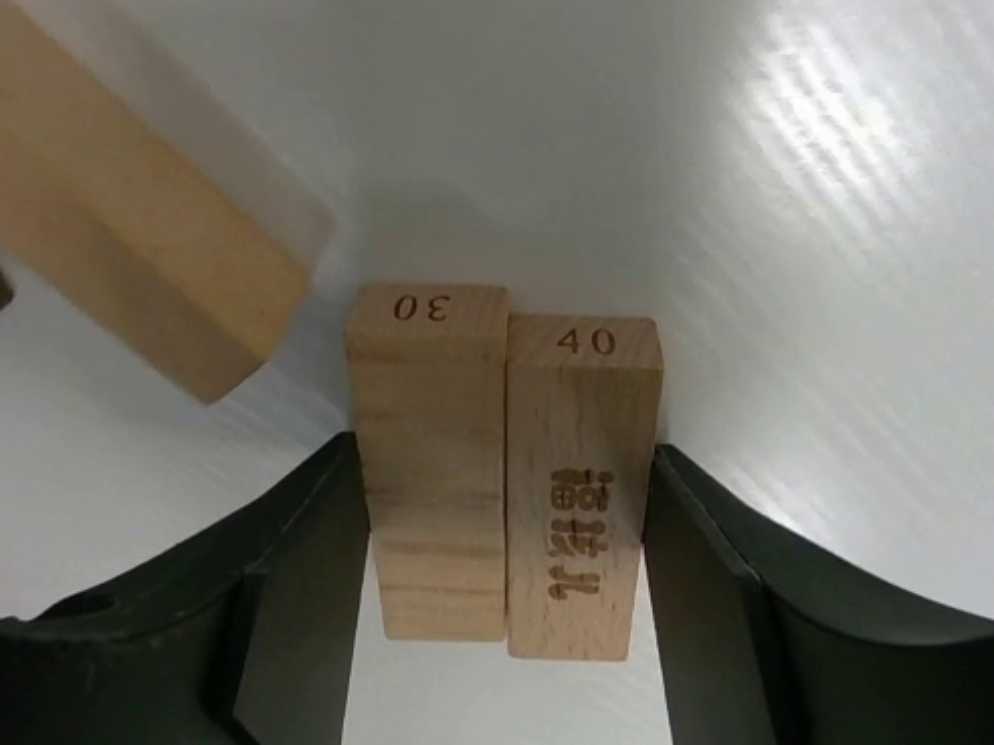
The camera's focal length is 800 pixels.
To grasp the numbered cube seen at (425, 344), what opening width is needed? approx. 23 mm
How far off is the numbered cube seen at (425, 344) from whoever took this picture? approx. 118 mm
